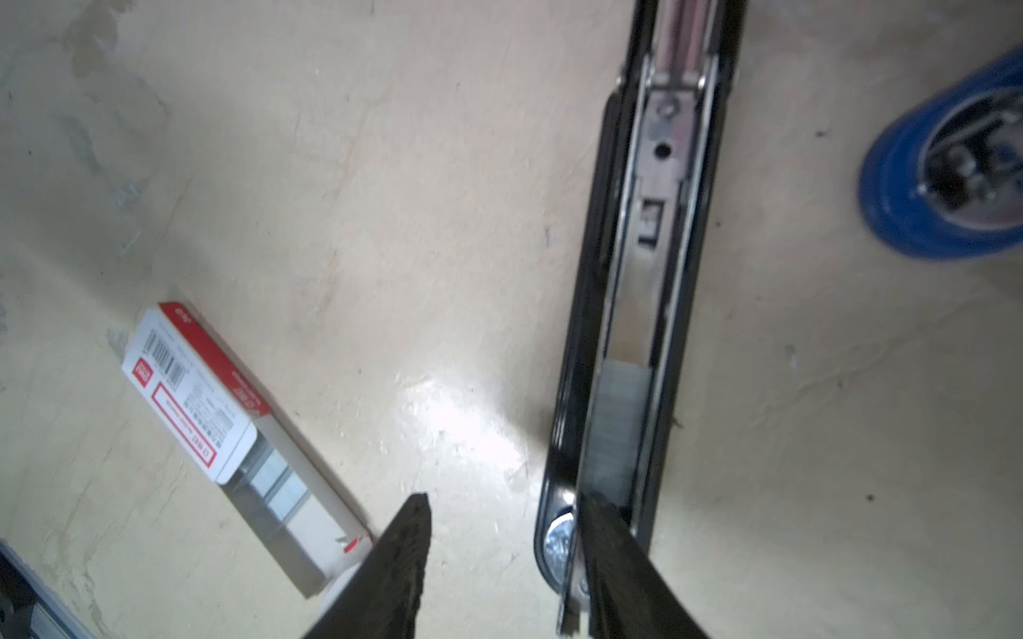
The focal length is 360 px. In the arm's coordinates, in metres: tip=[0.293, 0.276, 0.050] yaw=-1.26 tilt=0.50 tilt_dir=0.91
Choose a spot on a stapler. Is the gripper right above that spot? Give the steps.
Stapler: at (664, 222)
Spot straight below the gripper: (530, 460)
Gap right in the picture ≈ 0.037 m
Gap up in the picture ≈ 0.071 m
Picture right, in the arm's axes = (cos(yaw), sin(yaw)) = (cos(-1.26), sin(-1.26)) = (0.306, -0.952)
Picture up, in the arm's axes = (-sin(yaw), cos(yaw)) = (0.952, 0.306)
Move = gap right × picture right + gap up × picture up = 0.037 × (0.306, -0.952) + 0.071 × (0.952, 0.306) = (0.079, -0.013) m
New position = tip + move = (0.293, 0.276) + (0.079, -0.013) = (0.372, 0.263) m
Distance to move = √(0.079² + (-0.013)²) = 0.080 m
Lined up (within 0.02 m)? 0.080 ≥ 0.02, so no
